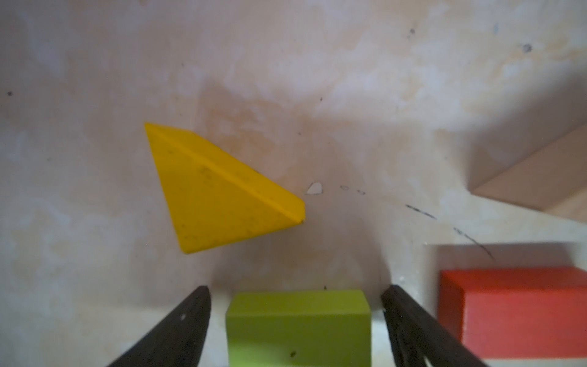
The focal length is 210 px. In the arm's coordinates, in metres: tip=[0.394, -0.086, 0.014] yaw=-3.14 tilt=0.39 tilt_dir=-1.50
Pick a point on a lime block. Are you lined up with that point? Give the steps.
Lime block: pixel (299, 326)
Spot straight below the gripper: (297, 298)
Error right in the image ≈ 0.001 m
Error up in the image ≈ -0.004 m
Image right, in the arm's axes = (cos(yaw), sin(yaw)) = (cos(-3.14), sin(-3.14)) = (-1.000, -0.002)
Image up, in the arm's axes = (-sin(yaw), cos(yaw)) = (0.002, -1.000)
Move = error right · image right + error up · image up = 0.001 · (-1.000, -0.002) + (-0.004) · (0.002, -1.000) = (-0.001, 0.004) m
Target = tip + move = (0.394, -0.086) + (-0.001, 0.004) = (0.393, -0.082) m
Distance to move = √((-0.001)² + 0.004²) = 0.004 m
Lined up (within 0.02 m)? 0.004 < 0.02, so yes
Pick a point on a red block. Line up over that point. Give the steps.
Red block: pixel (515, 309)
Spot straight below the gripper: (297, 298)
Error right in the image ≈ 0.085 m
Error up in the image ≈ 0.005 m (measured in the arm's xy plane; from this camera angle, the point appears below the landing spot)
Image right, in the arm's axes = (cos(yaw), sin(yaw)) = (cos(-3.14), sin(-3.14)) = (-1.000, -0.002)
Image up, in the arm's axes = (-sin(yaw), cos(yaw)) = (0.002, -1.000)
Move = error right · image right + error up · image up = 0.085 · (-1.000, -0.002) + 0.005 · (0.002, -1.000) = (-0.085, -0.005) m
Target = tip + move = (0.394, -0.086) + (-0.085, -0.005) = (0.309, -0.091) m
Distance to move = √((-0.085)² + (-0.005)²) = 0.085 m
Lined up before moving (within 0.02 m)? 0.085 ≥ 0.02, so no
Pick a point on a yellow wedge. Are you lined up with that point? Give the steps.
Yellow wedge: pixel (218, 190)
Spot straight below the gripper: (297, 298)
Error right in the image ≈ -0.024 m
Error up in the image ≈ 0.050 m
Image right, in the arm's axes = (cos(yaw), sin(yaw)) = (cos(-3.14), sin(-3.14)) = (-1.000, -0.002)
Image up, in the arm's axes = (-sin(yaw), cos(yaw)) = (0.002, -1.000)
Move = error right · image right + error up · image up = -0.024 · (-1.000, -0.002) + 0.050 · (0.002, -1.000) = (0.024, -0.050) m
Target = tip + move = (0.394, -0.086) + (0.024, -0.050) = (0.418, -0.136) m
Distance to move = √(0.024² + (-0.050)²) = 0.055 m
Lined up (within 0.02 m)? 0.055 ≥ 0.02, so no
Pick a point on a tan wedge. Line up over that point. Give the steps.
Tan wedge: pixel (533, 177)
Spot straight below the gripper: (297, 298)
Error right in the image ≈ 0.085 m
Error up in the image ≈ 0.053 m
Image right, in the arm's axes = (cos(yaw), sin(yaw)) = (cos(-3.14), sin(-3.14)) = (-1.000, -0.002)
Image up, in the arm's axes = (-sin(yaw), cos(yaw)) = (0.002, -1.000)
Move = error right · image right + error up · image up = 0.085 · (-1.000, -0.002) + 0.053 · (0.002, -1.000) = (-0.085, -0.053) m
Target = tip + move = (0.394, -0.086) + (-0.085, -0.053) = (0.309, -0.139) m
Distance to move = √((-0.085)² + (-0.053)²) = 0.100 m
Lined up before moving (within 0.02 m)? 0.100 ≥ 0.02, so no
